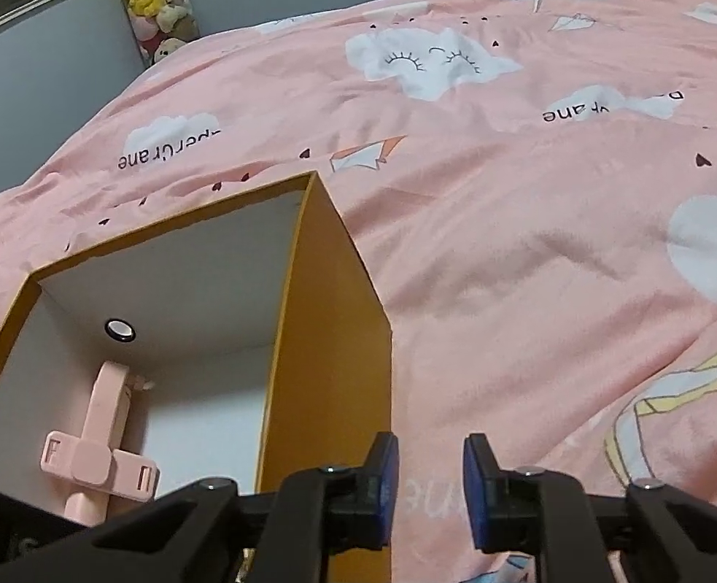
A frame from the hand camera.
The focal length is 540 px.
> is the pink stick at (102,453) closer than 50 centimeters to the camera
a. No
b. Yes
b.
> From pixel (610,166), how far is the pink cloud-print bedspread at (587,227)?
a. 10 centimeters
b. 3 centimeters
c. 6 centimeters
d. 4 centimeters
c.
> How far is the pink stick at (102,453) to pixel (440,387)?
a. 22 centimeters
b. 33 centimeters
a.
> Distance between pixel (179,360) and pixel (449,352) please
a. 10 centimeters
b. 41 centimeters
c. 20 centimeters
c.
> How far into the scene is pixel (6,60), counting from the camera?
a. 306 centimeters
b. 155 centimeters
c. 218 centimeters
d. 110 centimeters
b.
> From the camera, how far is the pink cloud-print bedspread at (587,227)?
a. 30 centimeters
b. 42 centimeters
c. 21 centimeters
a.
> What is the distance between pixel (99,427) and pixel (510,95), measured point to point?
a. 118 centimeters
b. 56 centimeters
b.
